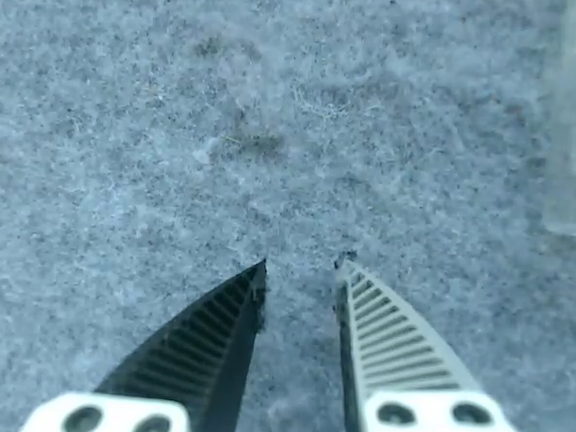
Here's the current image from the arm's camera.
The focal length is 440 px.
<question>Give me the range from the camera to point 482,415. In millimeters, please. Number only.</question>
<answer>71</answer>
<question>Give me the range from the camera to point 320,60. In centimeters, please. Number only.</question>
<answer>13.0</answer>
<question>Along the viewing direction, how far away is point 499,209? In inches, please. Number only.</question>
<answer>4.9</answer>
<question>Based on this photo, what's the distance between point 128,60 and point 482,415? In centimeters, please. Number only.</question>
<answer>13.2</answer>
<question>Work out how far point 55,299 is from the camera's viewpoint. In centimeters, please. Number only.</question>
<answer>13.9</answer>
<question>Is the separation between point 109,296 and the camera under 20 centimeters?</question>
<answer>yes</answer>
